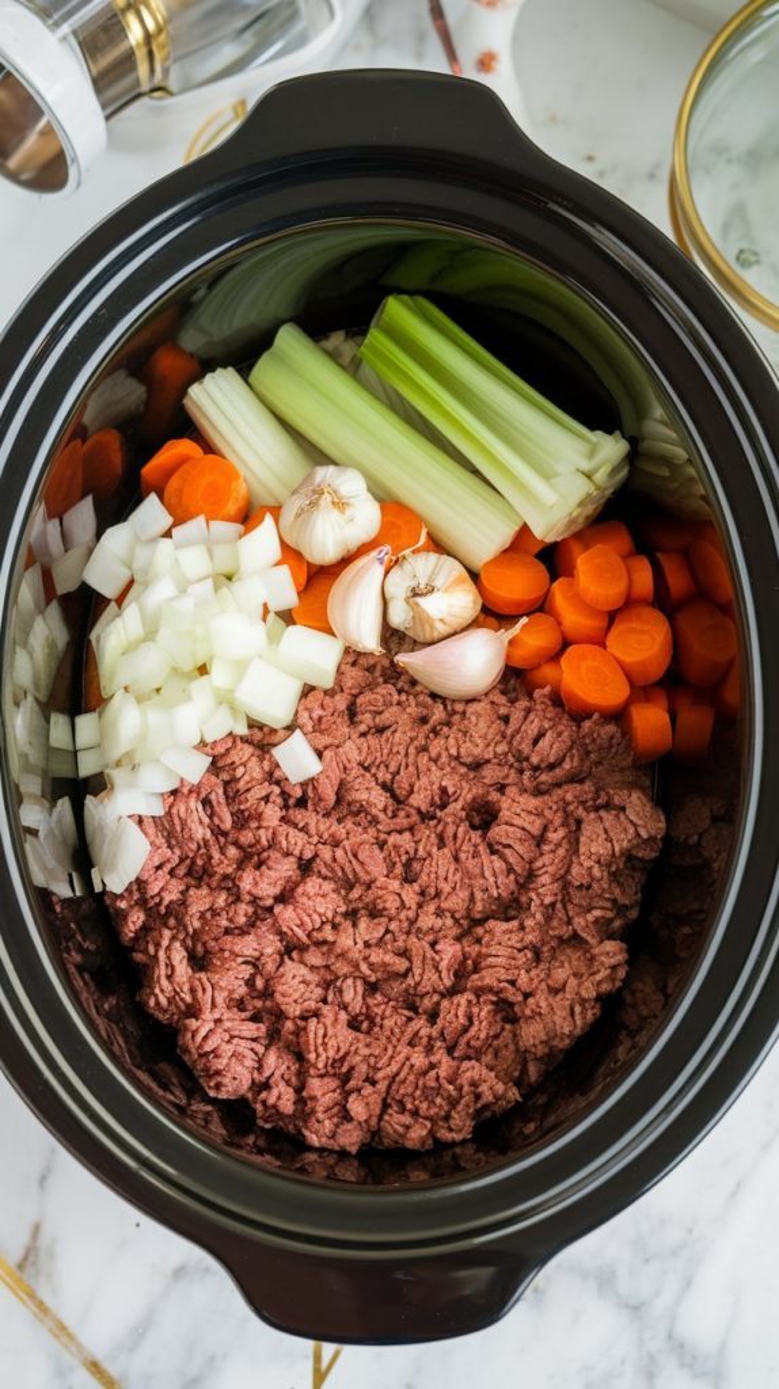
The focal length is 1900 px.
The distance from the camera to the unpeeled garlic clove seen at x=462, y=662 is 59 cm.
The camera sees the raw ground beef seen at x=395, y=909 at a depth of 58 cm.
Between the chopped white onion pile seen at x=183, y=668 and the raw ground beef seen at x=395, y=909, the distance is 10 cm.
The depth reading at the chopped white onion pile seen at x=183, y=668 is 60 cm.
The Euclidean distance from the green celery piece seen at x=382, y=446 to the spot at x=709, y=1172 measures 26 cm.
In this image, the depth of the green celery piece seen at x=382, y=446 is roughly 62 cm.
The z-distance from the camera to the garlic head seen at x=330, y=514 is 59 cm.
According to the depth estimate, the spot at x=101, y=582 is 61 cm from the camera.
